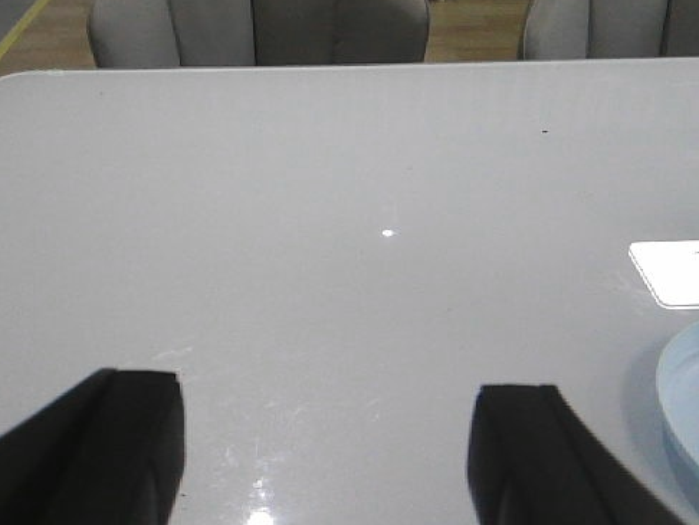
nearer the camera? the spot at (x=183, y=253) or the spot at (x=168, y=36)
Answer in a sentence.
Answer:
The spot at (x=183, y=253) is nearer.
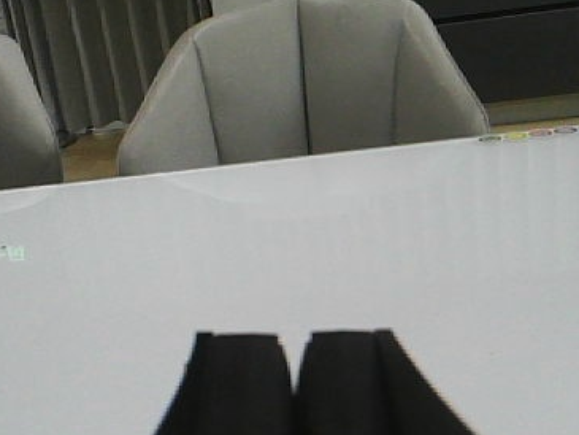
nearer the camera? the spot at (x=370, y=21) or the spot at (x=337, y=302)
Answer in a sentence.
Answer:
The spot at (x=337, y=302) is nearer.
